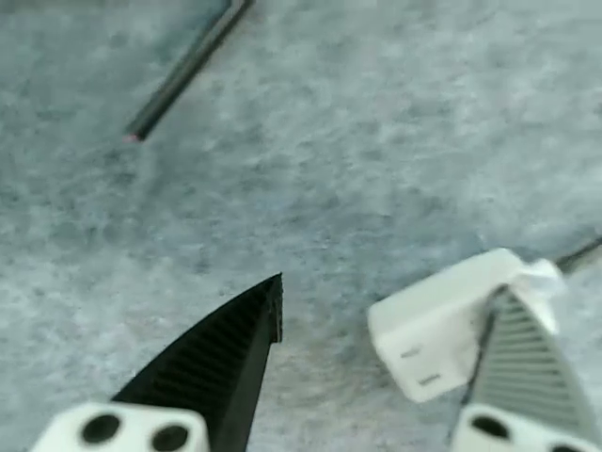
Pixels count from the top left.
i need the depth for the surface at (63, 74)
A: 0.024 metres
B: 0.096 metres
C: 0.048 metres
B

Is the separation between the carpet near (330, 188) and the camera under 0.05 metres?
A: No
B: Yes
A

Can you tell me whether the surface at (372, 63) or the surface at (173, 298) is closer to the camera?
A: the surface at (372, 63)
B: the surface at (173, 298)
A

